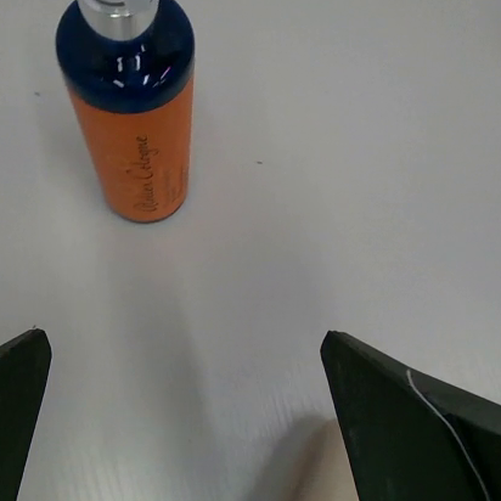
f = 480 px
* **the bottle at (x=124, y=40) left/right from fingers (centimeters; positive means right):** -2.4
* **remaining stroke from the gripper tips to the bottle at (x=124, y=40) (centimeters):** 9.3
